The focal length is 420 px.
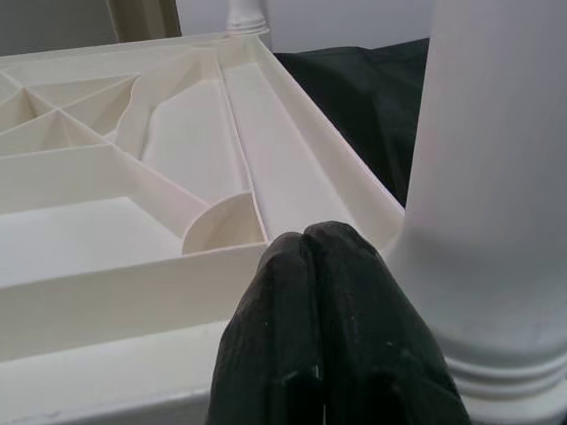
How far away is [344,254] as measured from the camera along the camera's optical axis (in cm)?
7.5

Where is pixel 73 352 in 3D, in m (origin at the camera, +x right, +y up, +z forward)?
(-0.066, -0.044, 0.130)

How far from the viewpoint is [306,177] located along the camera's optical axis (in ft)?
0.667

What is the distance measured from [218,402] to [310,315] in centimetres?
1.9

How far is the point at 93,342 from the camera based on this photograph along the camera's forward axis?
13.4cm

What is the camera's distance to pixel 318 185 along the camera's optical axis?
196 mm

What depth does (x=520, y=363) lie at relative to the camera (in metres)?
0.100

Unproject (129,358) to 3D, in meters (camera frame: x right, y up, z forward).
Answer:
(-0.047, -0.044, 0.126)

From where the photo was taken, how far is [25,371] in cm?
12.4

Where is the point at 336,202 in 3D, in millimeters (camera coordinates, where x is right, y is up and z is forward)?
(23, 4, 180)

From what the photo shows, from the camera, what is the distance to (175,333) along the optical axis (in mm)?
133

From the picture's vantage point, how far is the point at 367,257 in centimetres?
7.6

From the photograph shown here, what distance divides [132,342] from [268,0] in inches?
18.80

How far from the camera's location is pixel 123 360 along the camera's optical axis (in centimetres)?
12.5
